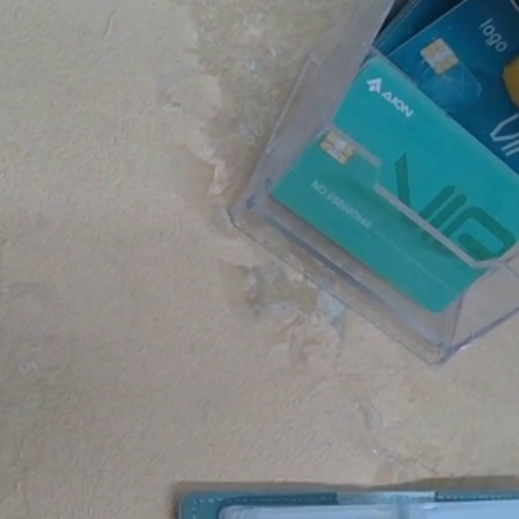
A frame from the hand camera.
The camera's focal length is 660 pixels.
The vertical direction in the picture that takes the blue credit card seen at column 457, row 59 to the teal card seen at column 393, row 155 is down.
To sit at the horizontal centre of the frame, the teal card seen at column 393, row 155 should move left.
